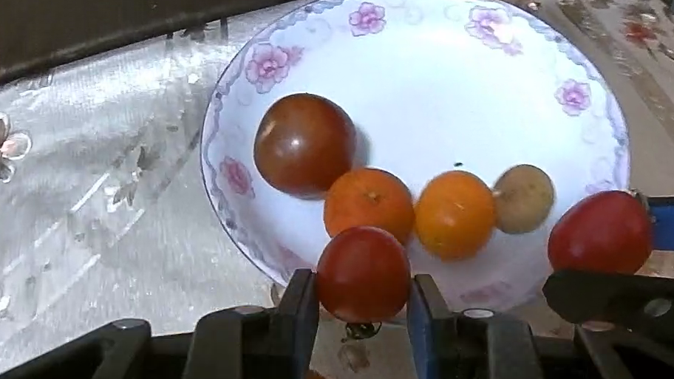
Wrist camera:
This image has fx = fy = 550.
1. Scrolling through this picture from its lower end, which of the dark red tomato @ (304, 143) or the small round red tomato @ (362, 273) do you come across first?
the small round red tomato
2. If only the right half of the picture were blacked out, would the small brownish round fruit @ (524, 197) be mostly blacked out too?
yes
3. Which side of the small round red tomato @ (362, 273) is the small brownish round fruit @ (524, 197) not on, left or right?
left
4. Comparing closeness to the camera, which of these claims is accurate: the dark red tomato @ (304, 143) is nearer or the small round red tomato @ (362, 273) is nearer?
the small round red tomato is nearer
